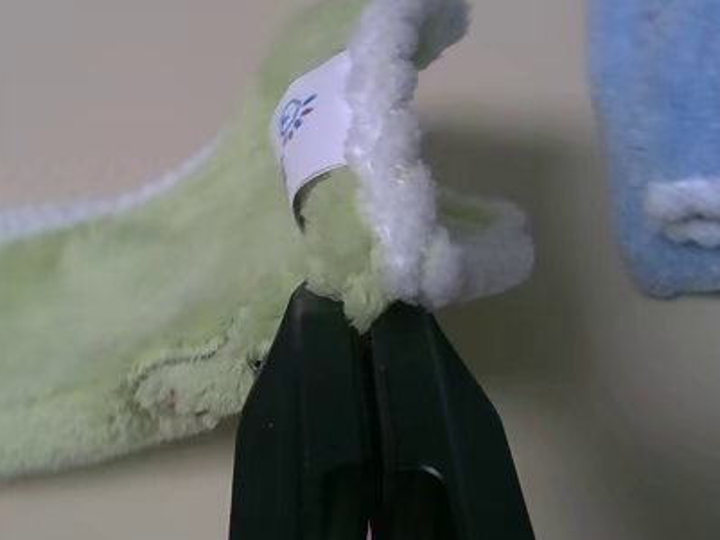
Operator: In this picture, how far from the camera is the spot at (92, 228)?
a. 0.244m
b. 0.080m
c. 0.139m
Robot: a.
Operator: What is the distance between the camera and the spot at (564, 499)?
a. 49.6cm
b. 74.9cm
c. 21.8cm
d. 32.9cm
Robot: c.
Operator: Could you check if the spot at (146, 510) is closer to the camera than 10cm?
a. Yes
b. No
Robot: b.
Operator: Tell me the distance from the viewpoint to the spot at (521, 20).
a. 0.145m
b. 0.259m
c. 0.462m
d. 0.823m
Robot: b.
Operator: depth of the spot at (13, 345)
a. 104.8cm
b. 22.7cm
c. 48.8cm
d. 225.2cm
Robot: b.
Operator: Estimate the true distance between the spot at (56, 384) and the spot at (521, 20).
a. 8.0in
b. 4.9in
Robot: a.
